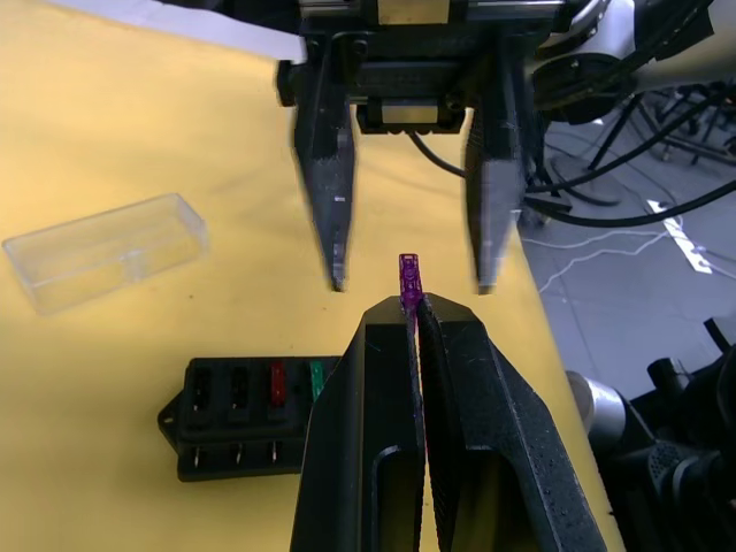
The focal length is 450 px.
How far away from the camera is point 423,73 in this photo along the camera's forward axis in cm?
13.2

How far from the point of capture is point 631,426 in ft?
1.281

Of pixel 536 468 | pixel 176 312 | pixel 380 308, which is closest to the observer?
pixel 536 468

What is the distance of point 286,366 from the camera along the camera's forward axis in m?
0.193

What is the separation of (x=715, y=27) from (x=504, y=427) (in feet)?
0.923

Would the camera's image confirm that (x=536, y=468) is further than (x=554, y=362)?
No

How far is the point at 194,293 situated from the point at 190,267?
0.020m

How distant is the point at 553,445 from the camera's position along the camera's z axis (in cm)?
6.1

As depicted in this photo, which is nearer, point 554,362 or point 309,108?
point 309,108

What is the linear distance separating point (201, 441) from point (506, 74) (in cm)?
16.1

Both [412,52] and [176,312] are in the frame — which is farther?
[176,312]

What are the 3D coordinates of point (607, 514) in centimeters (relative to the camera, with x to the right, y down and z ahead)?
(11.8, 11.9, 21.7)

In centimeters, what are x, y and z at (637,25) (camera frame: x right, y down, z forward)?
(14.9, -13.6, 24.5)

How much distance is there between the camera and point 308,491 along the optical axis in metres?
0.057

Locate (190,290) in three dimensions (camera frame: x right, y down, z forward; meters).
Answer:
(-0.098, 0.010, 0.251)

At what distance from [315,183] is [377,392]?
0.204ft

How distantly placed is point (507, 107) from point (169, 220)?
0.765 feet

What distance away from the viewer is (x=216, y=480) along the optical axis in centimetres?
18.6

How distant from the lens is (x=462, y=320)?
7.9cm

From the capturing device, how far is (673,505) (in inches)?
11.85

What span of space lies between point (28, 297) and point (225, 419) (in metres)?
0.138

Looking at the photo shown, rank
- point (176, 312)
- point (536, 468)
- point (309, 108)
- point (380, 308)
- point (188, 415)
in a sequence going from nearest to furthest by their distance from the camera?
point (536, 468) < point (380, 308) < point (309, 108) < point (188, 415) < point (176, 312)

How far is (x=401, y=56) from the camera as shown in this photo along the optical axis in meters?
0.127
